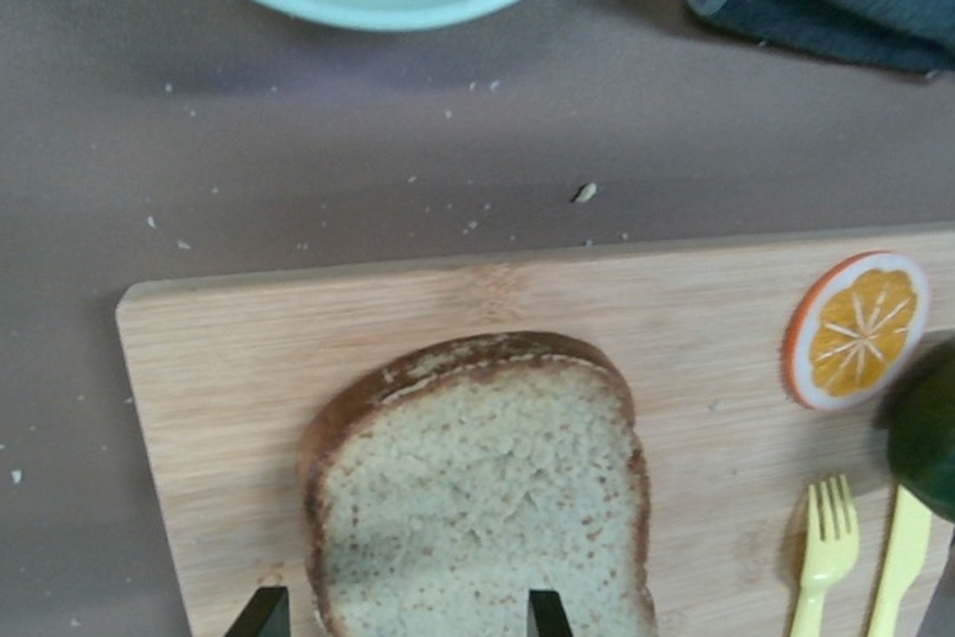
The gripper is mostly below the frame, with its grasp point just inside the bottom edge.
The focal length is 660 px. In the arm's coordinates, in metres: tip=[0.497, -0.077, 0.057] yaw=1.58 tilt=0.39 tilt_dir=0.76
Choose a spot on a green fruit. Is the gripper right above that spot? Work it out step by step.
Green fruit: pixel (944, 431)
Going straight down, the gripper lands at: (389, 551)
Gap right in the picture ≈ 0.183 m
Gap up in the picture ≈ 0.018 m
Picture right, in the arm's axes = (cos(yaw), sin(yaw)) = (cos(1.58), sin(1.58)) = (-0.009, 1.000)
Picture up, in the arm's axes = (-sin(yaw), cos(yaw)) = (-1.000, -0.009)
Move = gap right · picture right + gap up · picture up = 0.183 · (-0.009, 1.000) + 0.018 · (-1.000, -0.009) = (-0.020, 0.183) m
New position = tip + move = (0.497, -0.077) + (-0.020, 0.183) = (0.477, 0.106) m
Distance to move = √((-0.020)² + 0.183²) = 0.184 m
Lined up (within 0.02 m)? 0.184 ≥ 0.02, so no
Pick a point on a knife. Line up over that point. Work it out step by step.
Knife: pixel (888, 605)
Going straight down, the gripper lands at: (389, 551)
Gap right in the picture ≈ 0.230 m
Gap up in the picture ≈ -0.094 m
Picture right, in the arm's axes = (cos(yaw), sin(yaw)) = (cos(1.58), sin(1.58)) = (-0.009, 1.000)
Picture up, in the arm's axes = (-sin(yaw), cos(yaw)) = (-1.000, -0.009)
Move = gap right · picture right + gap up · picture up = 0.230 · (-0.009, 1.000) + (-0.094) · (-1.000, -0.009) = (0.092, 0.231) m
New position = tip + move = (0.497, -0.077) + (0.092, 0.231) = (0.589, 0.154) m
Distance to move = √(0.092² + 0.231²) = 0.249 m
Lined up before the move (within 0.02 m)? 0.249 ≥ 0.02, so no
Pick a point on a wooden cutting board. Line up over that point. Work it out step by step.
Wooden cutting board: pixel (469, 315)
Going straight down, the gripper lands at: (389, 551)
Gap right in the picture ≈ 0.029 m
Gap up in the picture ≈ 0.064 m
Picture right, in the arm's axes = (cos(yaw), sin(yaw)) = (cos(1.58), sin(1.58)) = (-0.009, 1.000)
Picture up, in the arm's axes = (-sin(yaw), cos(yaw)) = (-1.000, -0.009)
Move = gap right · picture right + gap up · picture up = 0.029 · (-0.009, 1.000) + 0.064 · (-1.000, -0.009) = (-0.064, 0.028) m
New position = tip + move = (0.497, -0.077) + (-0.064, 0.028) = (0.433, -0.049) m
Distance to move = √((-0.064)² + 0.028²) = 0.070 m
Lined up before the move (within 0.02 m)? 0.070 ≥ 0.02, so no
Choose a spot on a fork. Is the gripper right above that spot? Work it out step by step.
Fork: pixel (817, 600)
Going straight down, the gripper lands at: (389, 551)
Gap right in the picture ≈ 0.185 m
Gap up in the picture ≈ -0.079 m
Picture right, in the arm's axes = (cos(yaw), sin(yaw)) = (cos(1.58), sin(1.58)) = (-0.009, 1.000)
Picture up, in the arm's axes = (-sin(yaw), cos(yaw)) = (-1.000, -0.009)
Move = gap right · picture right + gap up · picture up = 0.185 · (-0.009, 1.000) + (-0.079) · (-1.000, -0.009) = (0.077, 0.186) m
New position = tip + move = (0.497, -0.077) + (0.077, 0.186) = (0.574, 0.109) m
Distance to move = √(0.077² + 0.186²) = 0.201 m
Lined up (within 0.02 m)? 0.201 ≥ 0.02, so no
